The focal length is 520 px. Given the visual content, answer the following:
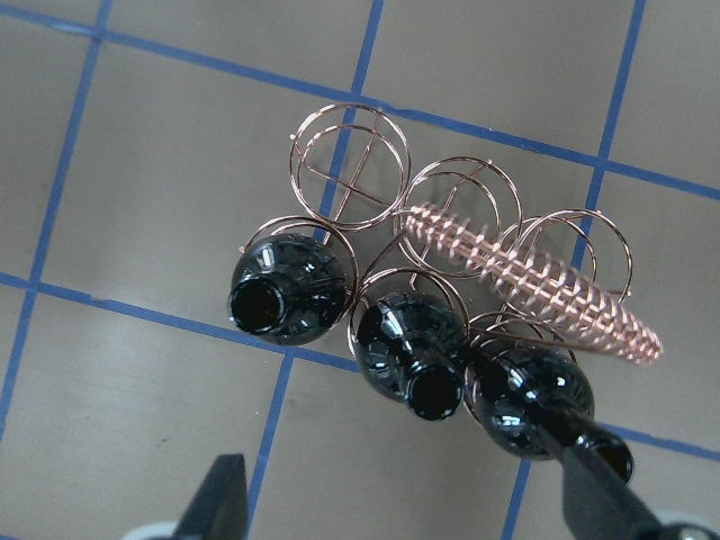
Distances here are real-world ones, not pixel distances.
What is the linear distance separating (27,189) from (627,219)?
21.74 inches

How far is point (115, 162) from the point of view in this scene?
18.73 inches

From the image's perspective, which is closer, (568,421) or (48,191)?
(568,421)

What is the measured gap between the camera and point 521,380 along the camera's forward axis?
29.7cm

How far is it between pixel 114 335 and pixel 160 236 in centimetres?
10.1

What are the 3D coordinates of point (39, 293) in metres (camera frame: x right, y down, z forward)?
(-0.301, 0.025, 0.477)

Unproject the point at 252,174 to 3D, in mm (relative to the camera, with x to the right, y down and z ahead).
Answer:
(-105, -84, 476)

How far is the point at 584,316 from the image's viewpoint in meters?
0.167

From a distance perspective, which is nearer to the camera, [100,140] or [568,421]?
[568,421]

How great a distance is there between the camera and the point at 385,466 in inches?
18.92

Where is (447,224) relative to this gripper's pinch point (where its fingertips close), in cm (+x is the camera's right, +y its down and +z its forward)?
(1.5, -7.4, 0.7)

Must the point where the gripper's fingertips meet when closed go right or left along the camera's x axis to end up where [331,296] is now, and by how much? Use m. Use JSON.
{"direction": "left", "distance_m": 0.032}

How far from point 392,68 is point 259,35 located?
125 millimetres

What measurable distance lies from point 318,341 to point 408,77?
0.256 m

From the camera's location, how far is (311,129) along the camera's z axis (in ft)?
1.561

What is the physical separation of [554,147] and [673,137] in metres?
0.111

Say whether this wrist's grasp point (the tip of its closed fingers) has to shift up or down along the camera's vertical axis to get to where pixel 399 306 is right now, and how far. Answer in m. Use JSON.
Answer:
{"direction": "up", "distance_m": 0.034}

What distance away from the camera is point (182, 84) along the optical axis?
1.556 feet

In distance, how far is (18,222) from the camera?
1.563 feet

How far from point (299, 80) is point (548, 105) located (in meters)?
0.229

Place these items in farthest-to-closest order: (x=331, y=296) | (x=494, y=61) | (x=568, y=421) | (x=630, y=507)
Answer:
(x=494, y=61) → (x=331, y=296) → (x=568, y=421) → (x=630, y=507)

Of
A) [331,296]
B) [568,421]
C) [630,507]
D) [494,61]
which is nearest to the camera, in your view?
[630,507]

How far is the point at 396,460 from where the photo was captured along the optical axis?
0.480 meters

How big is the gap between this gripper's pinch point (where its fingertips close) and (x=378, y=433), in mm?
334

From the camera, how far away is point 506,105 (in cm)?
47.6

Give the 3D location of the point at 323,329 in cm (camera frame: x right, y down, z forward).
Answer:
(-2.7, 3.9, 32.3)

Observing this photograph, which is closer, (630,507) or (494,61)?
(630,507)
